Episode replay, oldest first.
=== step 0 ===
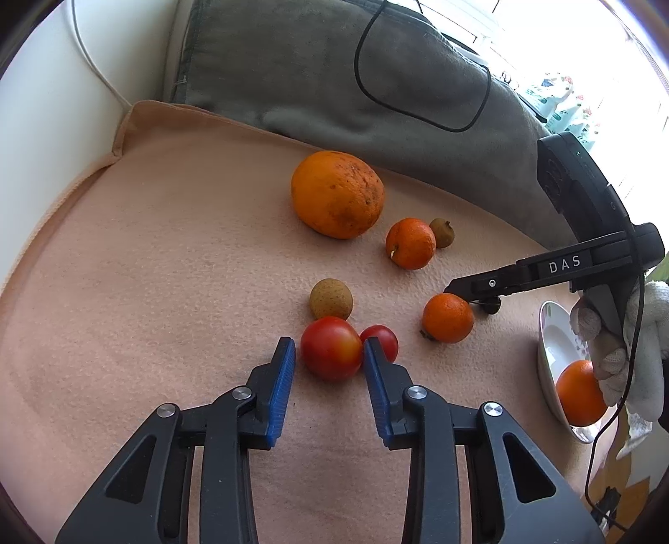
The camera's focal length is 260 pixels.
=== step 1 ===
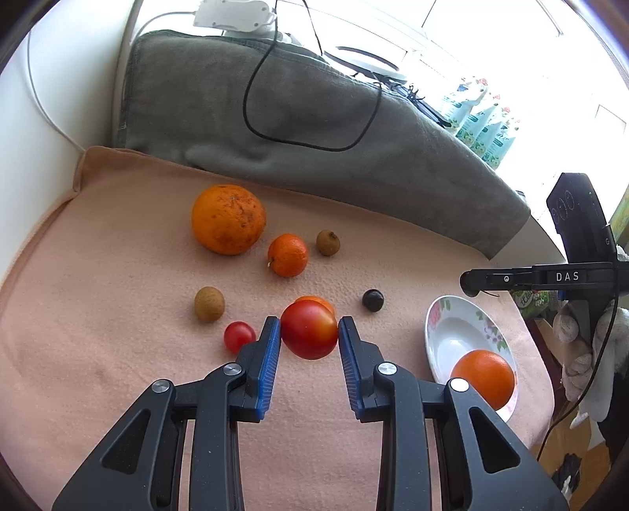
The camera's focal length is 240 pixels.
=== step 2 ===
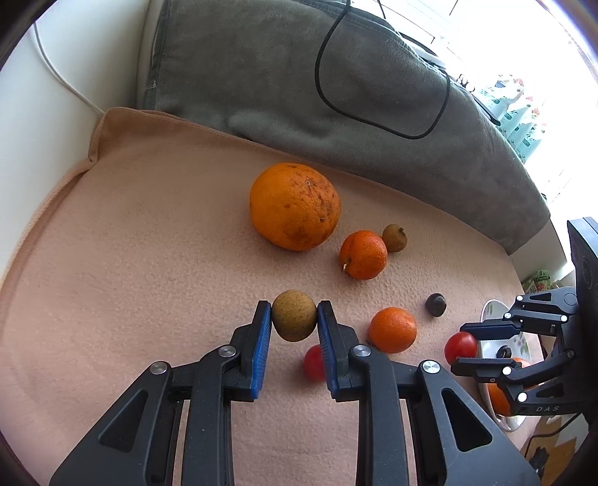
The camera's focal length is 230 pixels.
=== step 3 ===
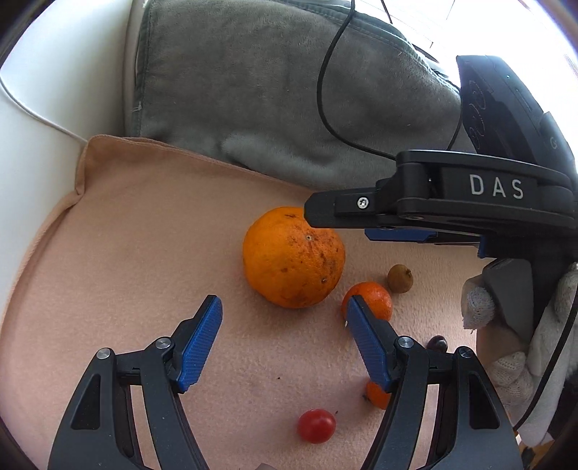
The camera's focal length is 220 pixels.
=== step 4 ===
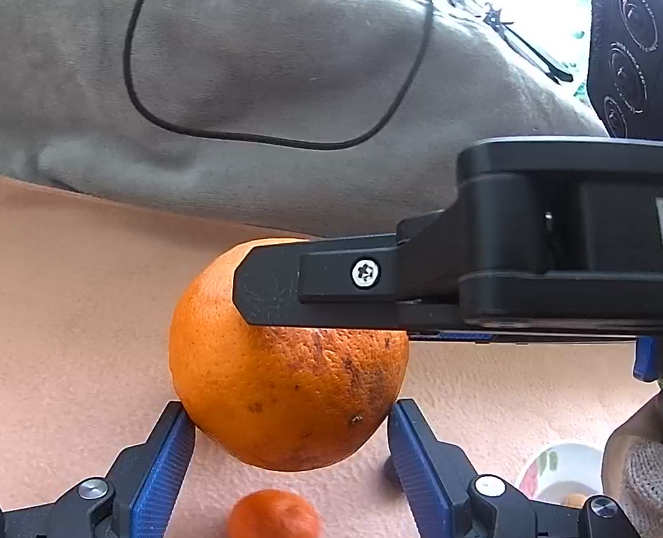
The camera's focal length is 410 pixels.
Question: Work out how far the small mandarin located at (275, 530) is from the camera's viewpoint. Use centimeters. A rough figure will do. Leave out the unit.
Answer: 13

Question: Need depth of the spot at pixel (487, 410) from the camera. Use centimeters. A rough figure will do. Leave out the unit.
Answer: 26

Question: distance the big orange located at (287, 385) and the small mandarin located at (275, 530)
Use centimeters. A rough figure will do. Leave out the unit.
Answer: 8

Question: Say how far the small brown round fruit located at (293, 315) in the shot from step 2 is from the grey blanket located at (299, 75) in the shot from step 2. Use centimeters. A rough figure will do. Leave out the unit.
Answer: 22

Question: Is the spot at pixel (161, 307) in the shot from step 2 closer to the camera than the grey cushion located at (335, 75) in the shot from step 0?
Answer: yes

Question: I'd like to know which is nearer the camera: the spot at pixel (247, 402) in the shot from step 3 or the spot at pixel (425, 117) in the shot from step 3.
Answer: spot at pixel (247, 402) in the shot from step 3

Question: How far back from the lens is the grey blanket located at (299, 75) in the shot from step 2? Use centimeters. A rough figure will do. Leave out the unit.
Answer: 18

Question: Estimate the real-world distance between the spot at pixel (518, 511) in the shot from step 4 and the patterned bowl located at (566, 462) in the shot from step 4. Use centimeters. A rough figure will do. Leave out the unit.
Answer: 21

